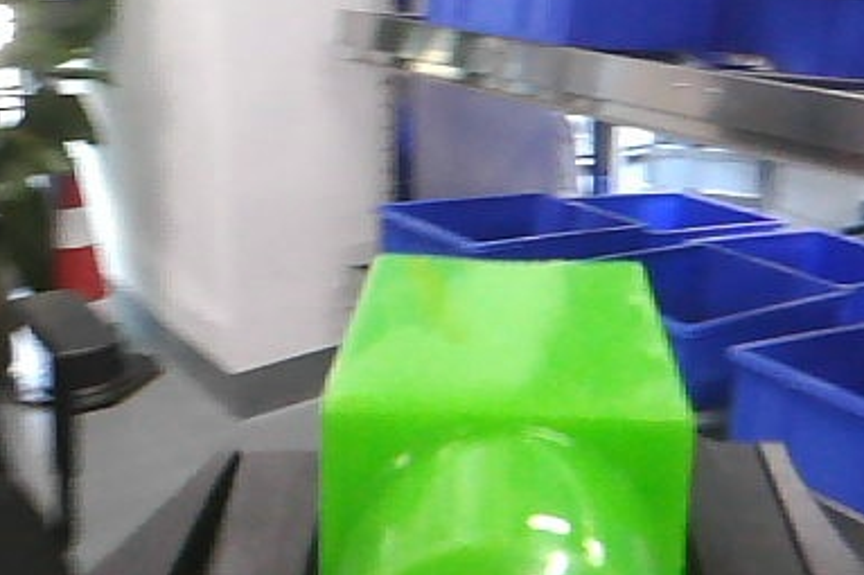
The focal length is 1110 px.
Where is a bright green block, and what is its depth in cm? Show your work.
Position in the image: (506, 479)
Edges: (319, 522), (687, 529)
Span in the image = √((687 − 319)² + (529 − 522)²) = 368 px
Physical span ≈ 3.0 cm
Distance from the camera = focal length × physical span / span in the image = 1110 × 3.0 / 368 = 9.0 cm
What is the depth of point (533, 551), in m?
0.080
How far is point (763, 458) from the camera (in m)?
0.108
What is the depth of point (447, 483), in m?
0.086
